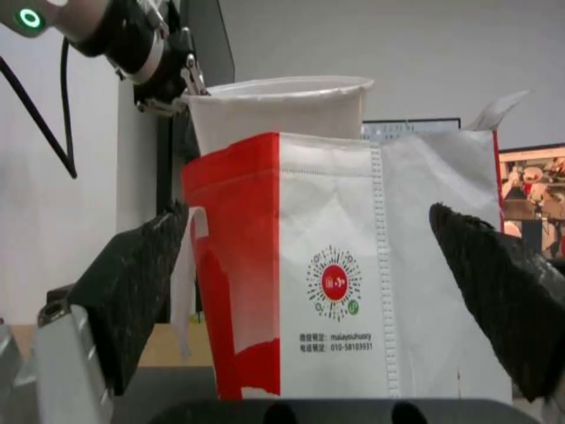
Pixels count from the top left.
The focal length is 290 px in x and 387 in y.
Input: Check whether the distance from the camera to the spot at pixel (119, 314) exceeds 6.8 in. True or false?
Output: False
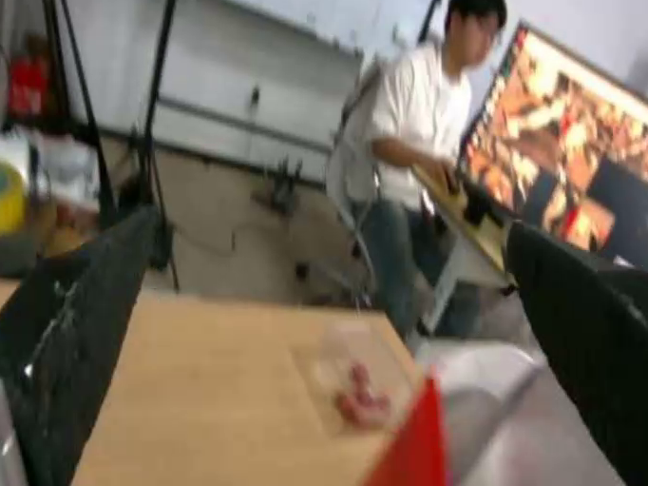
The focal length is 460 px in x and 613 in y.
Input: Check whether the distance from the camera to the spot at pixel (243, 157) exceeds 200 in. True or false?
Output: False
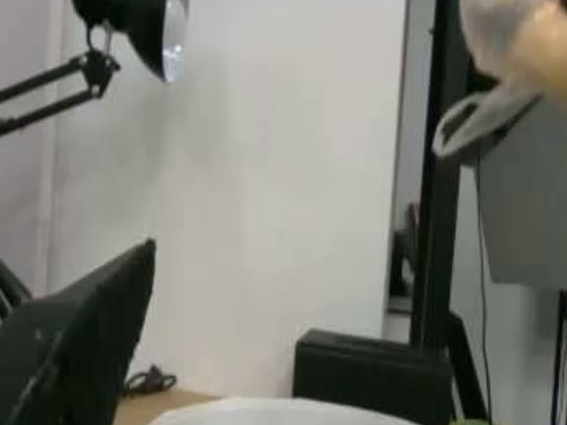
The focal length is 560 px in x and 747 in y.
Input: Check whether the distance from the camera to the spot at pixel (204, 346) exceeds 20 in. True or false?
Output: True
